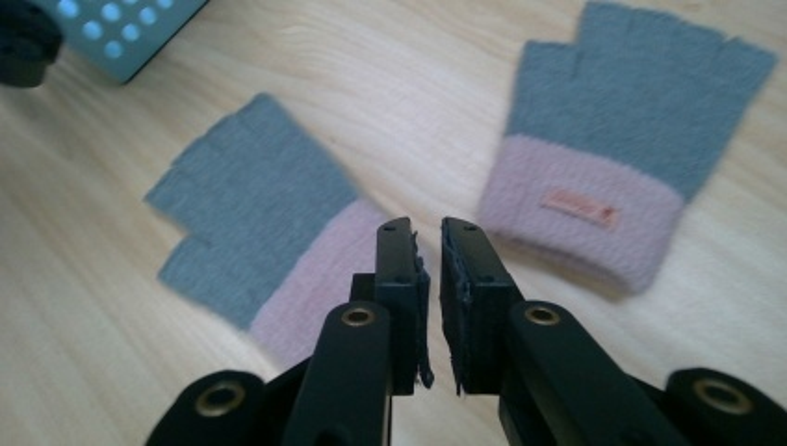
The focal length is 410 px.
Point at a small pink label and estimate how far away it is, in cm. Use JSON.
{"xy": [561, 199], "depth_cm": 18.4}
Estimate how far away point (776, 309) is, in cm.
17.1
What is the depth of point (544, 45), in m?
0.219
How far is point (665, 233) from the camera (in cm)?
17.7
